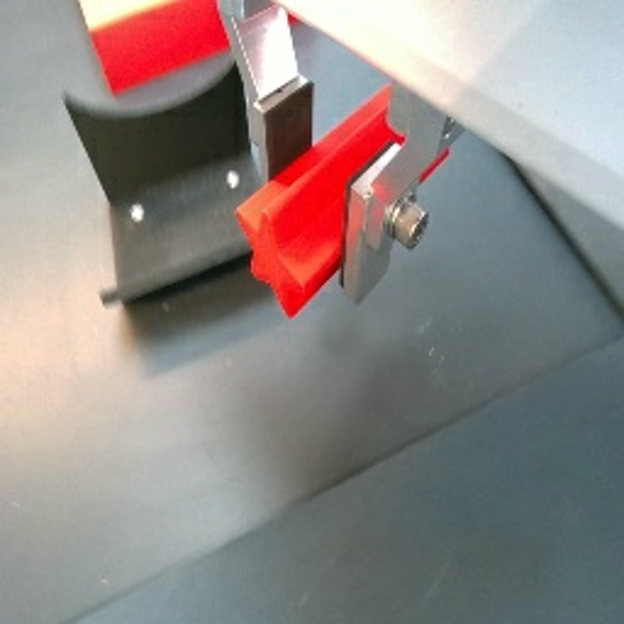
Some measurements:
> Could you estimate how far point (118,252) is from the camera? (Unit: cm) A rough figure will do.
28 cm.
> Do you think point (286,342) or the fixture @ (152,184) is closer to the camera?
Point (286,342).
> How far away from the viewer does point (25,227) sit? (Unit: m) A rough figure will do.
0.30 m.
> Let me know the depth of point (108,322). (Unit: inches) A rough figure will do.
10 in.
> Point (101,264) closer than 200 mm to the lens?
No.
